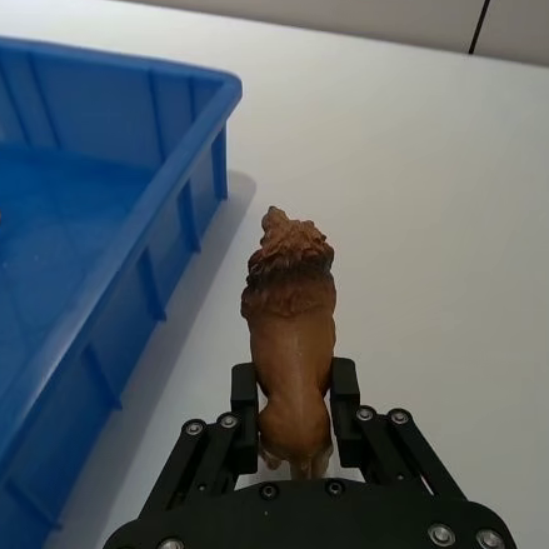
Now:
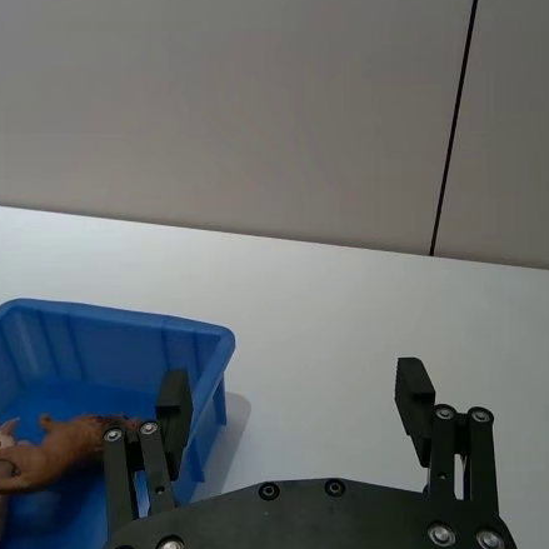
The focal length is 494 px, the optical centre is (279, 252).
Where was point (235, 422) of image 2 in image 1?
[238, 198]
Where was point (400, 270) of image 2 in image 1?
[434, 66]
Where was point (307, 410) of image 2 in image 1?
[321, 194]
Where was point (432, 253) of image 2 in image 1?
[471, 50]
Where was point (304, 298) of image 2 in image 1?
[320, 86]
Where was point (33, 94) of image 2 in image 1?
out of view
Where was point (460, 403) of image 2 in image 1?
[499, 197]
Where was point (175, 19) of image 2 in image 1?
out of view
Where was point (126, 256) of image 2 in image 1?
[110, 35]
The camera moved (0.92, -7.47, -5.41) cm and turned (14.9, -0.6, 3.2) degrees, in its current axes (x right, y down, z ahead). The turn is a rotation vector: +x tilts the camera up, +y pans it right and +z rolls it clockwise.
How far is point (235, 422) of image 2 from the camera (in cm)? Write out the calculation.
Match in image 1: (238, 198)
Lens distortion: small
Without the rotation = (238, 198) rotated by (-14.9, 0.6, -3.2) degrees = (244, 329)
Parallax in y = 329 - 422 = -93 px
Pixels from centre = 329 - 252 = 77 px
Depth = (focal length * move down - pixels from centre * move ahead) / parallax = (494 * (-7.47) - 77 * (-5.41)) / (-93) = (-3690.18 - (-416.57)) / (-93) = -3273.61 / (-93) = 35.2 cm
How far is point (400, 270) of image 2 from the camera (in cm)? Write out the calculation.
Match in image 1: (434, 66)
Lens distortion: small
Without the rotation = (434, 66) rotated by (-14.9, 0.6, -3.2) degrees = (423, 194)
Parallax in y = 194 - 270 = -76 px
Pixels from centre = 194 - 252 = -58 px
Depth = (focal length * move down - pixels from centre * move ahead) / parallax = (494 * (-7.47) - (-58) * (-5.41)) / (-76) = (-3690.18 - 313.78) / (-76) = -4003.96 / (-76) = 52.7 cm
